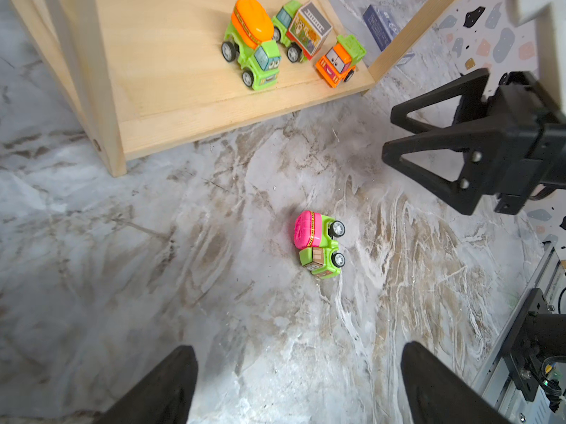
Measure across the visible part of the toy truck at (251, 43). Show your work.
Physical size ≈ 4.1 cm
Edge pixels: (221, 51), (271, 39)
Size in the image = √((271 - 221)² + (51 - 39)²) = 51 px
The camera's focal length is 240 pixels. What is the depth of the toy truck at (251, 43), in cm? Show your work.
Depth = focal length × physical size / size in the image = 240 × 4.1 / 51 = 19.3 cm
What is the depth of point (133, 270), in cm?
14.3
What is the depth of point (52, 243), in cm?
12.8
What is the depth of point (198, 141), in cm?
18.7
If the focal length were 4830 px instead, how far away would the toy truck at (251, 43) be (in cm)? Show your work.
Depth = focal length × physical size / size in the image = 4830 × 4.1 / 51 = 388.3 cm
